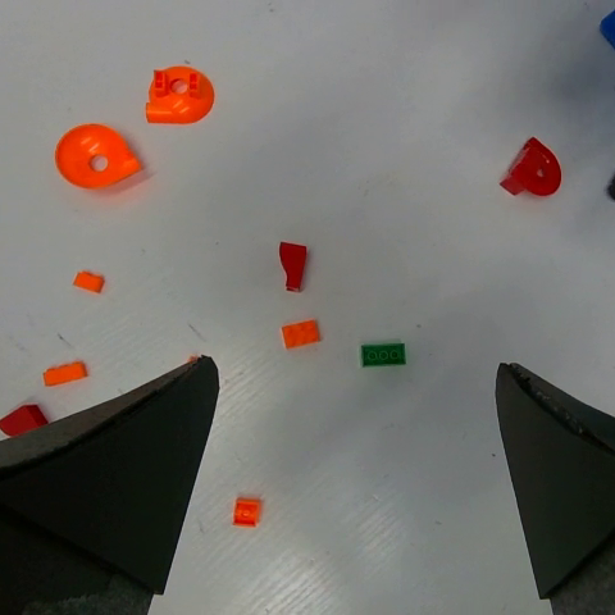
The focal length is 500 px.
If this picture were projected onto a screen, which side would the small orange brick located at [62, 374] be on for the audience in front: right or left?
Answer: Left.
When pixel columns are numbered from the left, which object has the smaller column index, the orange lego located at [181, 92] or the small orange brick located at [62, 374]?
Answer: The small orange brick.
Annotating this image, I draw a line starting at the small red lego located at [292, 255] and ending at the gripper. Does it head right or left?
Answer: Right.
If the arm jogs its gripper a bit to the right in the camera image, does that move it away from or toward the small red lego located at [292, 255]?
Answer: Away from.
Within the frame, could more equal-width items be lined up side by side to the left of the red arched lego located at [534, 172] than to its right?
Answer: Yes.
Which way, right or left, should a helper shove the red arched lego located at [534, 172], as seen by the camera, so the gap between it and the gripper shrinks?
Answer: Left.
